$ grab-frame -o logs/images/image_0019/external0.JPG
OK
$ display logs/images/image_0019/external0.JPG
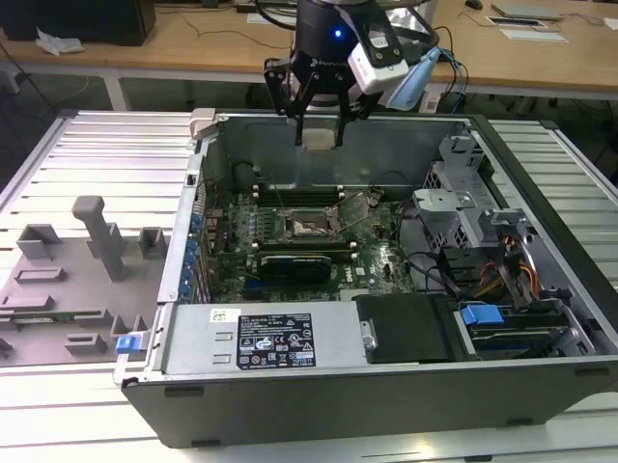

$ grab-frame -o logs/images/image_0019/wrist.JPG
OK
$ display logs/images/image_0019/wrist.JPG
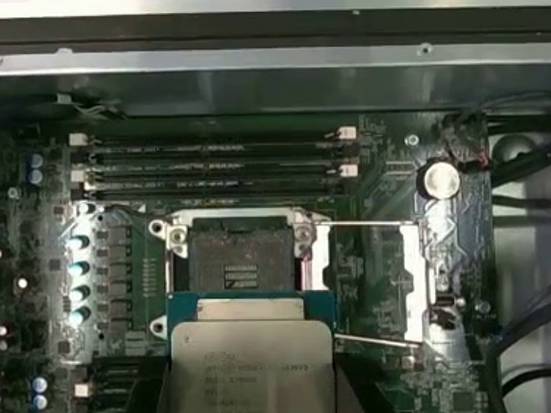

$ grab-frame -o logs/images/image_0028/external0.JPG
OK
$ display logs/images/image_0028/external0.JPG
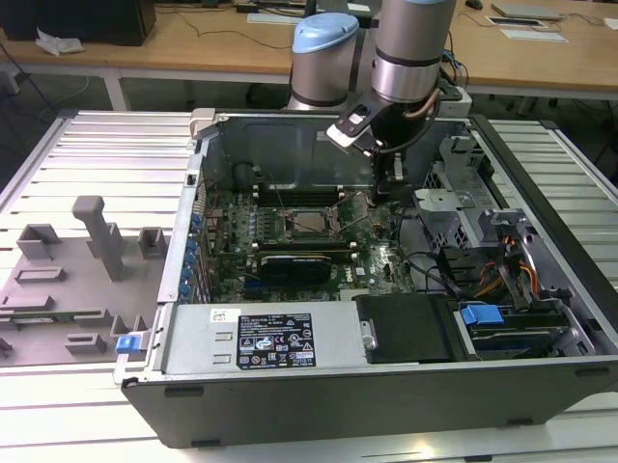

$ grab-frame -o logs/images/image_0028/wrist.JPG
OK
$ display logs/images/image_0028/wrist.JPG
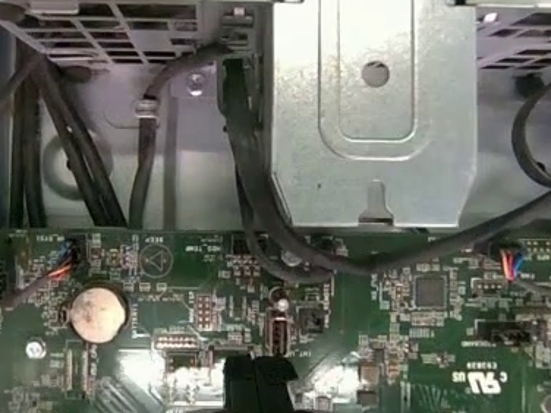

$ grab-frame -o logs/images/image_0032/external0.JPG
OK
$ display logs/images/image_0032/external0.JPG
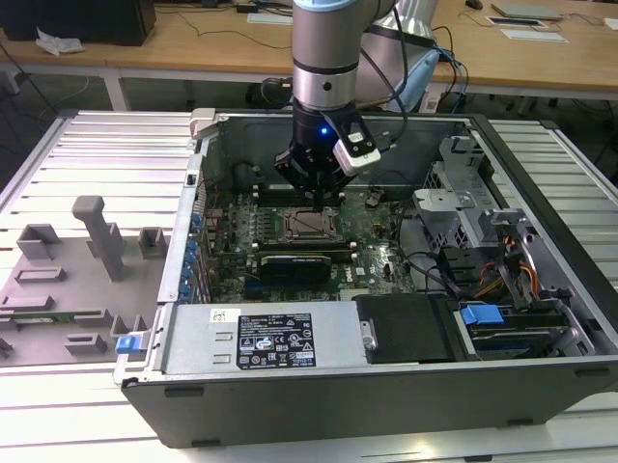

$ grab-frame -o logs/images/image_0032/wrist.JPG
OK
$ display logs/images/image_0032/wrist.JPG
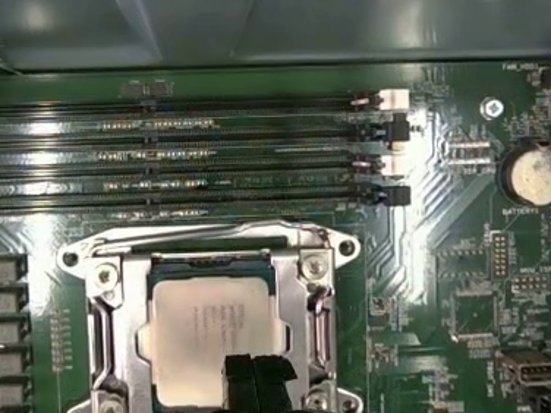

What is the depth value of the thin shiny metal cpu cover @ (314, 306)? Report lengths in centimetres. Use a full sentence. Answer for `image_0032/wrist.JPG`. The depth at the thin shiny metal cpu cover @ (314, 306) is 20.0 cm.
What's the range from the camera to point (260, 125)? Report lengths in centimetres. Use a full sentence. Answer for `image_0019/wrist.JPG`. From where the picture was taken, point (260, 125) is about 33.1 cm away.
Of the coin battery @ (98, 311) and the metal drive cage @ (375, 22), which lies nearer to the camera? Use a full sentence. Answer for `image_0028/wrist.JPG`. Between the metal drive cage @ (375, 22) and the coin battery @ (98, 311), the nearer to the camera turns out to be the metal drive cage.
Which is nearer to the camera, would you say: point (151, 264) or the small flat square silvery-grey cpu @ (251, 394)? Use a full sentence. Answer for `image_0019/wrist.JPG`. In the depth comparison of point (151, 264) and the small flat square silvery-grey cpu @ (251, 394), the closer one is the small flat square silvery-grey cpu @ (251, 394).
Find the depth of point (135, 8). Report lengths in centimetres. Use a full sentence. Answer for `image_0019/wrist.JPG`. The depth of point (135, 8) is 34.9 cm.
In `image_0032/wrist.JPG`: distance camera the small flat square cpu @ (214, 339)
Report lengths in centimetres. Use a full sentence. From where the picture was taken, the small flat square cpu @ (214, 339) is about 19.5 cm away.
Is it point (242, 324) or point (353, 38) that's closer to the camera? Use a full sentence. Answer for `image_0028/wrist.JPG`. Point (242, 324) and point (353, 38) differ in depth, and the closer of them is point (353, 38).
